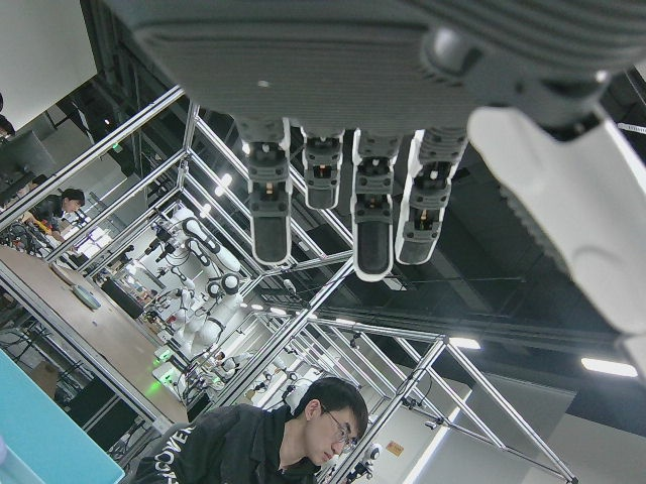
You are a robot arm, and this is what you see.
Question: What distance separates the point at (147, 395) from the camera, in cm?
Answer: approx. 202.3 cm

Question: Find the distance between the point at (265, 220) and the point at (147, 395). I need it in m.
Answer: approx. 2.083 m

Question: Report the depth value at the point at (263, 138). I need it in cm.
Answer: approx. 17.4 cm

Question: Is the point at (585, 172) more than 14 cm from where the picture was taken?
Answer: no

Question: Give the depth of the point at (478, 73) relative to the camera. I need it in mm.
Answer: approx. 81 mm

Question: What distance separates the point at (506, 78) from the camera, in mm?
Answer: approx. 80 mm

